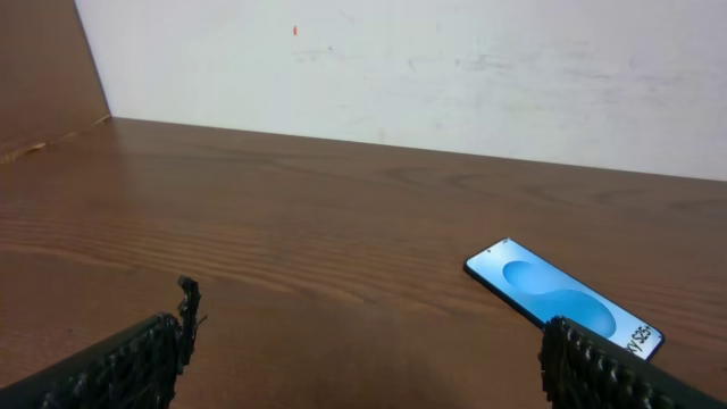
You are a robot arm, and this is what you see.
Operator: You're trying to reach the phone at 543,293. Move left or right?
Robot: right
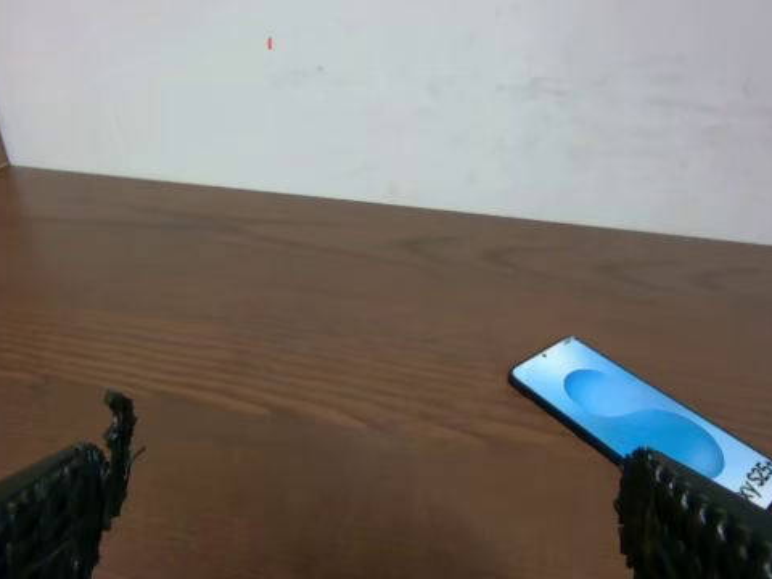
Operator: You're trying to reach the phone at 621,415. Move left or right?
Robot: right
